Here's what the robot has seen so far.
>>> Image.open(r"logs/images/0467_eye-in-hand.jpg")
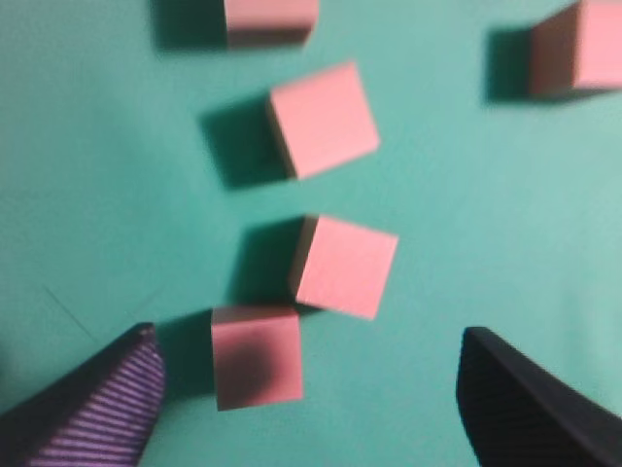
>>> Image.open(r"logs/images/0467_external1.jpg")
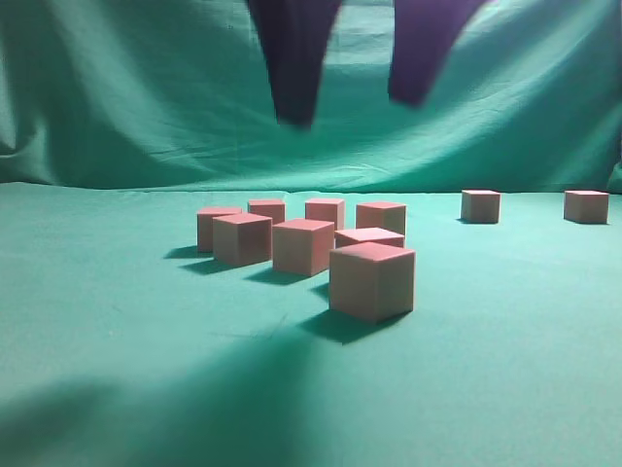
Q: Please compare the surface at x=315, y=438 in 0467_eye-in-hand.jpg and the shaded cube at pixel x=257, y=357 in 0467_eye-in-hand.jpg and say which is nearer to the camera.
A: The shaded cube at pixel x=257, y=357 in 0467_eye-in-hand.jpg is in front.
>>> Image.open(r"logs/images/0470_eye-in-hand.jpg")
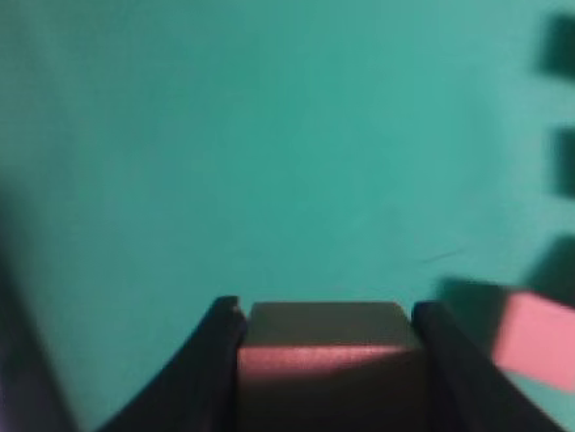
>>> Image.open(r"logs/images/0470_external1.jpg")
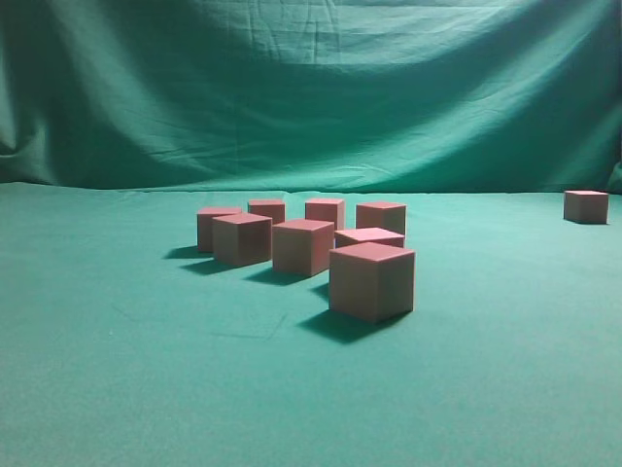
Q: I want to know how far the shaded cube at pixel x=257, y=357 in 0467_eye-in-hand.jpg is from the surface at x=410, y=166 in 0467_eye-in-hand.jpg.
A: The distance is about 4.0 in.
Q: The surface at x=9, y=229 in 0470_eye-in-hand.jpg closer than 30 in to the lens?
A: yes
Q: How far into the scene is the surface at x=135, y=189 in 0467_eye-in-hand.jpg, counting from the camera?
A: 7.4 in or so.
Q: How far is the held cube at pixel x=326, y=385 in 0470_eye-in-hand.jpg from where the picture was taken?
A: Looks like 4.0 in.
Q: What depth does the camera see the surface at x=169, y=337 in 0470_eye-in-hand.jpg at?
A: 12.0 in.
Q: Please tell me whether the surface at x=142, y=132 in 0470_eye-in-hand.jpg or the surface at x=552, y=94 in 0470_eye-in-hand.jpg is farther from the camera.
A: Looks like the surface at x=142, y=132 in 0470_eye-in-hand.jpg.
